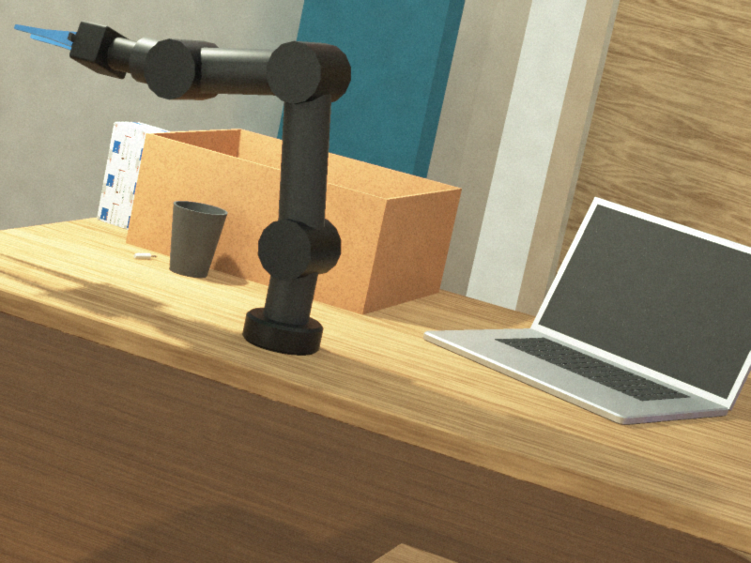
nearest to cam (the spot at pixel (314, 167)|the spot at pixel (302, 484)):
spot at pixel (314, 167)
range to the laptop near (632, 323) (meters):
2.50
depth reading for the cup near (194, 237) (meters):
2.49
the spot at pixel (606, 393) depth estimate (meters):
2.30
